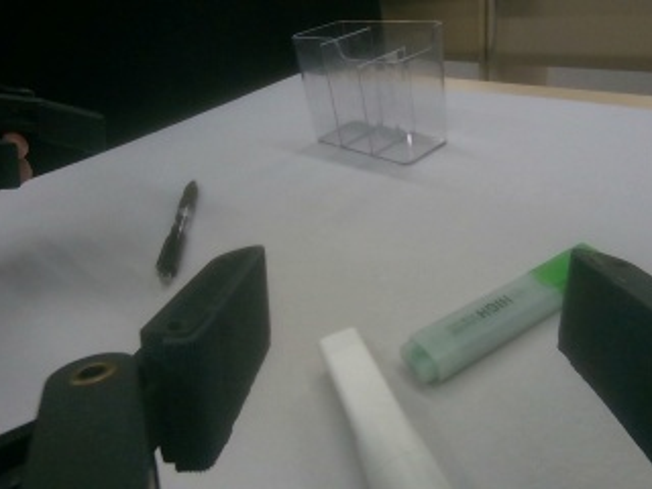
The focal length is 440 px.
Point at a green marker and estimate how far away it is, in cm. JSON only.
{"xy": [459, 339], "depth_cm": 19.8}
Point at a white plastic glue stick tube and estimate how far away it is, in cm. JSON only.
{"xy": [400, 465], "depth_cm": 14.5}
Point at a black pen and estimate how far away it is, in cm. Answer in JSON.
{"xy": [172, 249], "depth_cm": 31.0}
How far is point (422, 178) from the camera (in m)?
0.357
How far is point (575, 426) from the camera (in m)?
0.172
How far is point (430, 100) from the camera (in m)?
0.355
